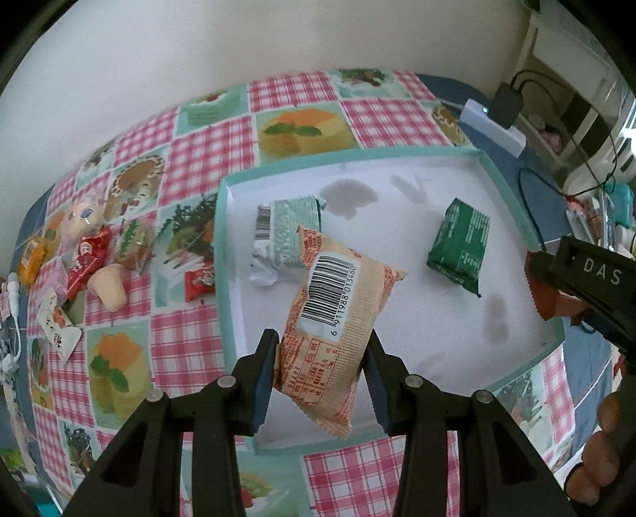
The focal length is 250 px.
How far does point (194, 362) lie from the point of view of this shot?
Around 17.3 centimetres.
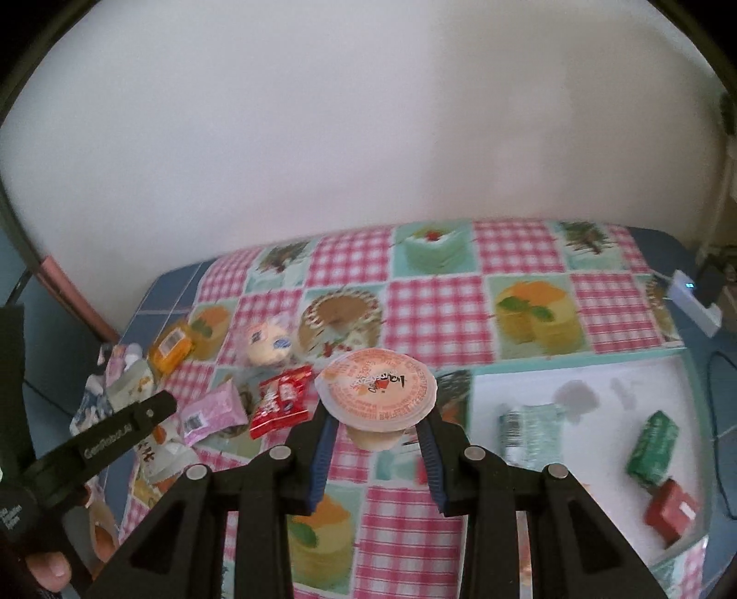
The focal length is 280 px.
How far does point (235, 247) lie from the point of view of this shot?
Around 52.8 centimetres.
